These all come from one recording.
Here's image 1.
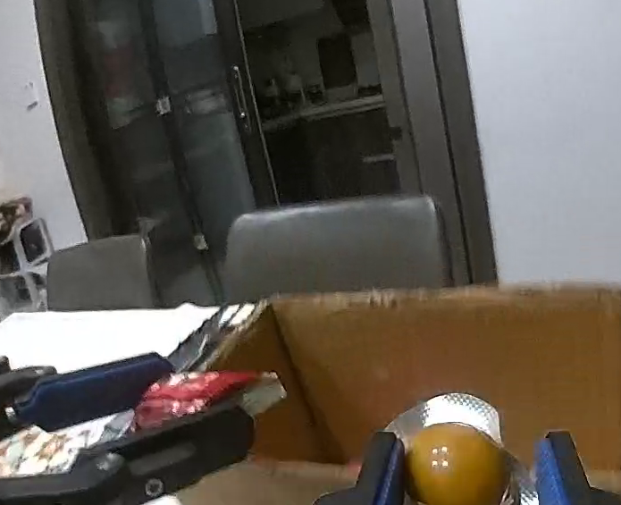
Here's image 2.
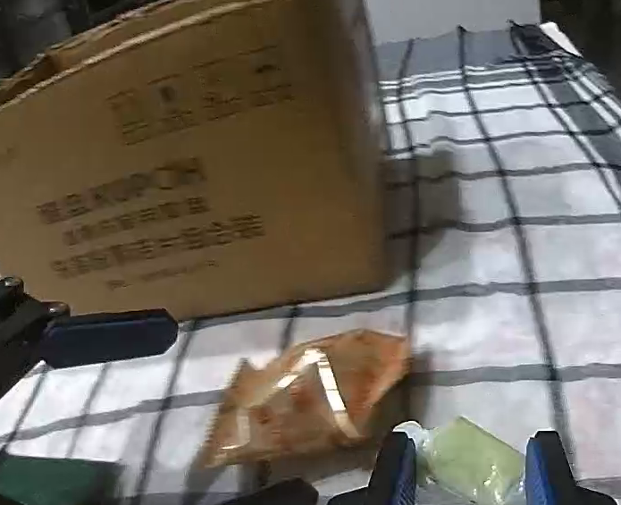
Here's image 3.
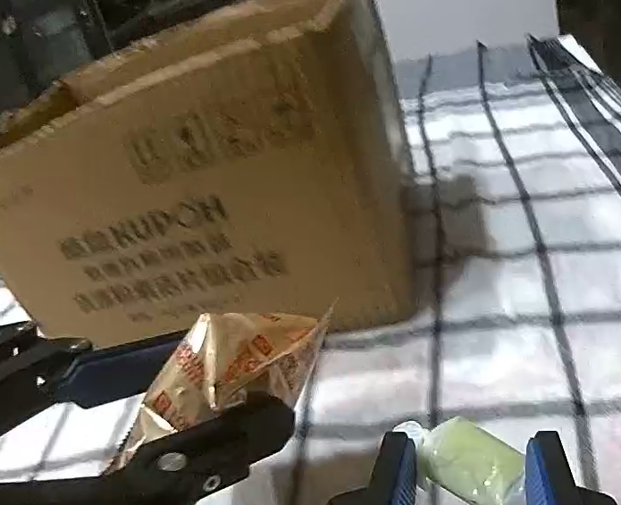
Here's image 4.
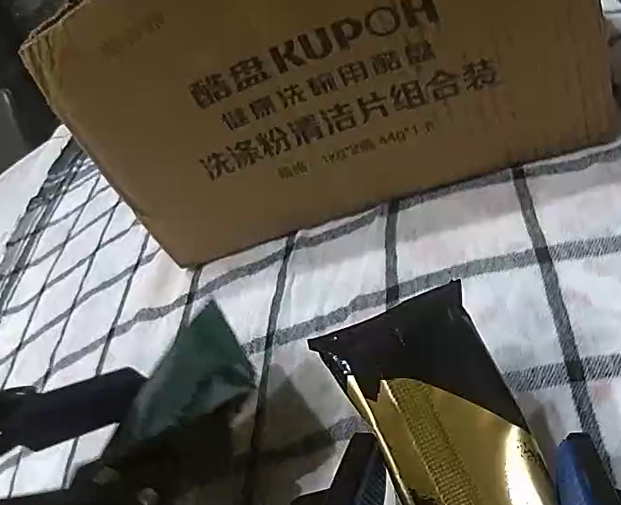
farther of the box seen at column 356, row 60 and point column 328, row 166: point column 328, row 166
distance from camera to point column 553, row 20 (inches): 7.1
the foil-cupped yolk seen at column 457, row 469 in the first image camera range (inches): 4.2
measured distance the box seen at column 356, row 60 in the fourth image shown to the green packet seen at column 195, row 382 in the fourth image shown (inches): 5.1
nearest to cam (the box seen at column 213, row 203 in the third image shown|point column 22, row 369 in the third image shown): point column 22, row 369 in the third image shown
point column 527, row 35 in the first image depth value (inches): 45.2
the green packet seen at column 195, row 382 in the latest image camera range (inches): 6.6
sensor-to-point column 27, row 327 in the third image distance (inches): 7.2
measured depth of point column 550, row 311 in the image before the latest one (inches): 9.3
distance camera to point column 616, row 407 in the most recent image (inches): 5.5
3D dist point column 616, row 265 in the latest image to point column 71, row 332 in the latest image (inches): 12.1
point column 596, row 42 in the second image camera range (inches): 95.1
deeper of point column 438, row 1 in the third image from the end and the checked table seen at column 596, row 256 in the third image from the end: point column 438, row 1 in the third image from the end
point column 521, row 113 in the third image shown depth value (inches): 16.5
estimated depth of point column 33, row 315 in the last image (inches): 14.7
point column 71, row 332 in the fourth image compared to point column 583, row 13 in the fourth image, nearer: point column 583, row 13 in the fourth image
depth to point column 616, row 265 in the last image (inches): 6.8
